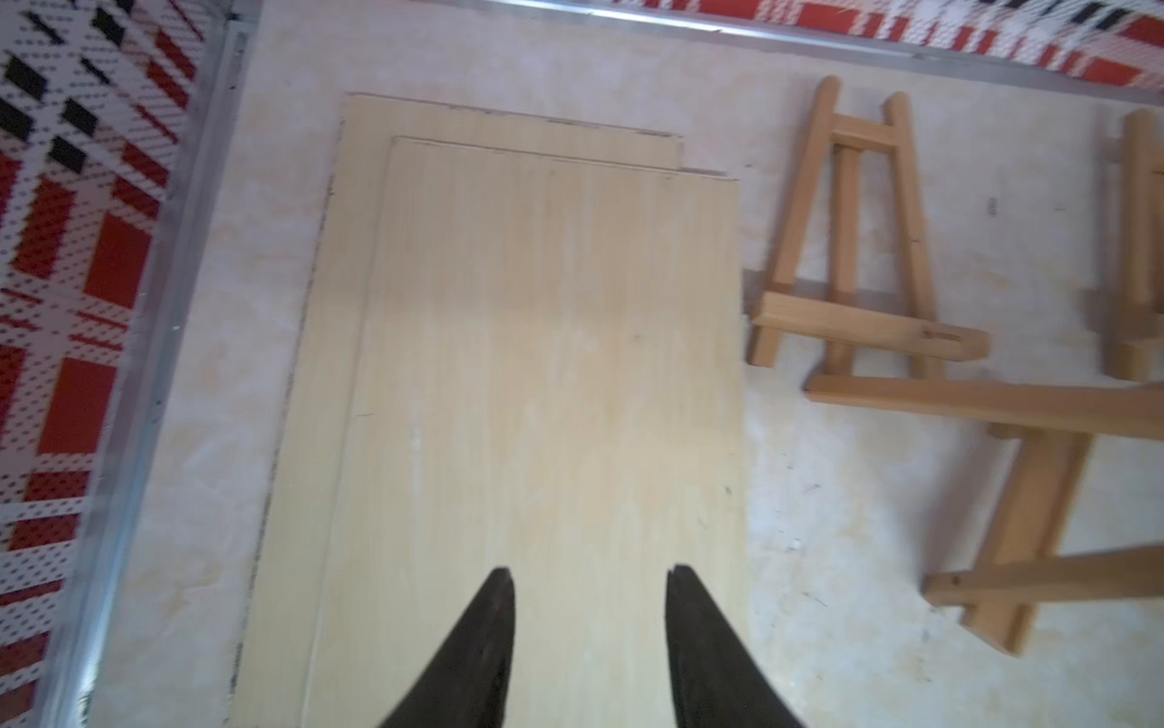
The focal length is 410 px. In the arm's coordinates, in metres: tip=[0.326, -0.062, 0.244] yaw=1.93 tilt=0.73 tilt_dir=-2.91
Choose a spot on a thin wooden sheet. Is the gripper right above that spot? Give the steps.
Thin wooden sheet: at (543, 446)
Spot straight below the gripper: (555, 511)
Error right in the image ≈ -0.011 m
Error up in the image ≈ 0.046 m
Image right, in the arm's axes = (cos(yaw), sin(yaw)) = (cos(1.93), sin(1.93)) = (-0.352, 0.936)
Image up, in the arm's axes = (-sin(yaw), cos(yaw)) = (-0.936, -0.352)
Move = error right · image right + error up · image up = -0.011 · (-0.352, 0.936) + 0.046 · (-0.936, -0.352) = (-0.039, -0.026) m
Target = tip + move = (0.326, -0.062) + (-0.039, -0.026) = (0.287, -0.088) m
Length of the move = √((-0.039)² + (-0.026)²) = 0.047 m
Lined up (within 0.02 m)? 0.047 ≥ 0.02, so no
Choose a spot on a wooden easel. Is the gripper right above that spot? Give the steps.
Wooden easel: at (830, 320)
Spot straight below the gripper: (555, 511)
Error right in the image ≈ 0.218 m
Error up in the image ≈ 0.136 m
Image right, in the arm's axes = (cos(yaw), sin(yaw)) = (cos(1.93), sin(1.93)) = (-0.352, 0.936)
Image up, in the arm's axes = (-sin(yaw), cos(yaw)) = (-0.936, -0.352)
Move = error right · image right + error up · image up = 0.218 · (-0.352, 0.936) + 0.136 · (-0.936, -0.352) = (-0.204, 0.156) m
Target = tip + move = (0.326, -0.062) + (-0.204, 0.156) = (0.122, 0.094) m
Length of the move = √((-0.204)² + 0.156²) = 0.257 m
Lined up (within 0.02 m)? 0.257 ≥ 0.02, so no
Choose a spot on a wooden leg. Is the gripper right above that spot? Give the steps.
Wooden leg: at (814, 150)
Spot straight below the gripper: (555, 511)
Error right in the image ≈ 0.234 m
Error up in the image ≈ 0.296 m
Image right, in the arm's axes = (cos(yaw), sin(yaw)) = (cos(1.93), sin(1.93)) = (-0.352, 0.936)
Image up, in the arm's axes = (-sin(yaw), cos(yaw)) = (-0.936, -0.352)
Move = error right · image right + error up · image up = 0.234 · (-0.352, 0.936) + 0.296 · (-0.936, -0.352) = (-0.359, 0.115) m
Target = tip + move = (0.326, -0.062) + (-0.359, 0.115) = (-0.033, 0.053) m
Length of the move = √((-0.359)² + 0.115²) = 0.377 m
Lined up (within 0.02 m)? 0.377 ≥ 0.02, so no
